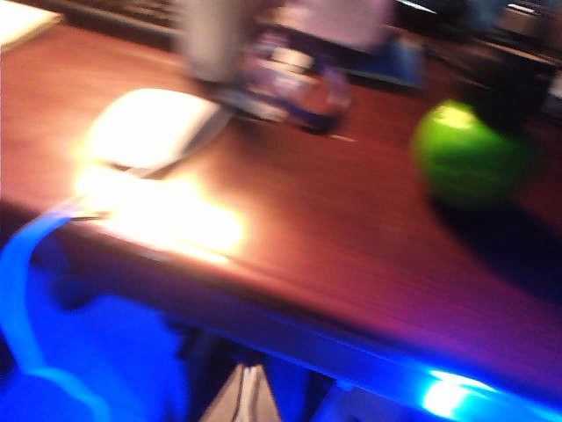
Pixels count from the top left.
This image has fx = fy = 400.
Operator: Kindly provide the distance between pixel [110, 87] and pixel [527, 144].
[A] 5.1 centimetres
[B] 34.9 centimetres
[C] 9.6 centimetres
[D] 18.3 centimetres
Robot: [B]
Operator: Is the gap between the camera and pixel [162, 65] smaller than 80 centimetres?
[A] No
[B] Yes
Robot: [B]
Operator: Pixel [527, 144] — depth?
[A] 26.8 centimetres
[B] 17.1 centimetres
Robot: [A]
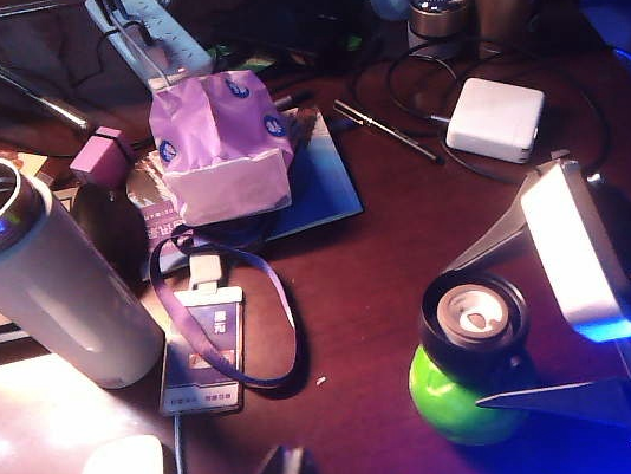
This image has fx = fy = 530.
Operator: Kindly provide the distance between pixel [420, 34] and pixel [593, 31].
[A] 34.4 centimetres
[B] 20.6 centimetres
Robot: [B]
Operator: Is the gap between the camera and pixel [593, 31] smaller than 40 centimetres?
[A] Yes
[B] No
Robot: [B]
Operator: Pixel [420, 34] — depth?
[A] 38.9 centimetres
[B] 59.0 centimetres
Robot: [B]
